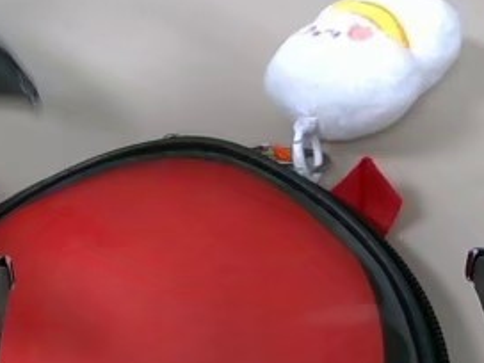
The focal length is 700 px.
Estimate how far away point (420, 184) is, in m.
0.256
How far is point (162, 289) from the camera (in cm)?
22.5
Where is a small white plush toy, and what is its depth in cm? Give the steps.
Location: (351, 72)
Opposite edges: (291, 115), (445, 4)
Span in pixels = √((445 - 291)² + (115 - 4)²) = 190 px
True span ≈ 6.5 cm
Distance from the camera = focal length · true span / span in pixels = 700 · 6.5 / 190 = 23.9 cm
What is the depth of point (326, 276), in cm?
21.5
